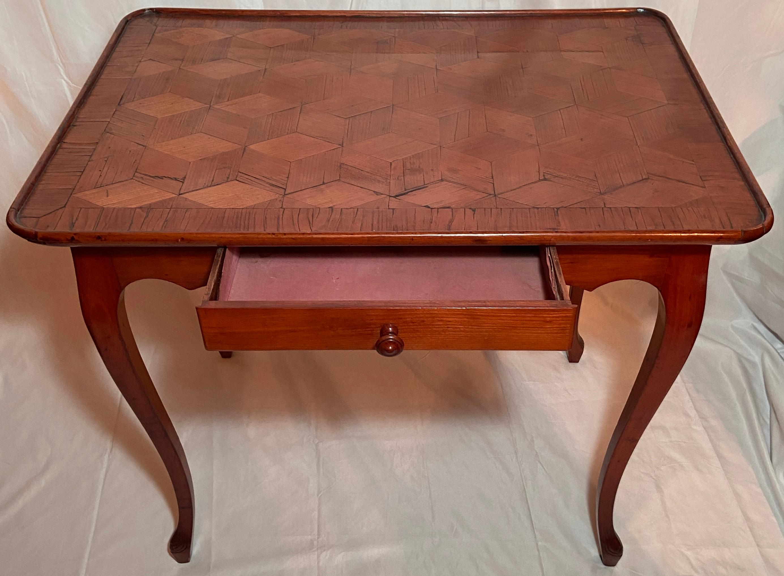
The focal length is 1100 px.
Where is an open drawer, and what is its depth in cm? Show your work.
Pixel: (386, 299)
Edges: (204, 299), (567, 299)
Span in pixels = 567 - 204 = 363 px
Physical span ≈ 42.6 cm
Distance = focal length × physical span / span in pixels = 1100 × 42.6 / 363 = 129.1 cm
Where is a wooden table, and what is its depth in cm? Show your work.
Pixel: (392, 189)
Edges: (24, 189), (760, 189)
Span in pixels = 760 - 24 = 736 px
Physical span ≈ 92.8 cm
Distance = focal length × physical span / span in pixels = 1100 × 92.8 / 736 = 138.7 cm
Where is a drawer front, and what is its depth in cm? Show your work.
Pixel: (373, 317)
Edges: (201, 324), (571, 327)
Span in pixels = √((571 - 201)² + (327 - 324)²) = 370 px
Physical span ≈ 42.5 cm
Distance = focal length × physical span / span in pixels = 1100 × 42.5 / 370 = 126.4 cm
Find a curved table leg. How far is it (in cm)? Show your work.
Pixel: (660, 352)
Edges: (611, 563), (660, 248)
Span in pixels = √((660 - 611)² + (563 - 248)²) = 319 px
Physical span ≈ 39.7 cm
Distance = focal length × physical span / span in pixels = 1100 × 39.7 / 319 = 136.9 cm
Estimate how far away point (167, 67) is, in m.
1.587
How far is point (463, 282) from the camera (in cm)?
135.8
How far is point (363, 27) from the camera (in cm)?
169.3
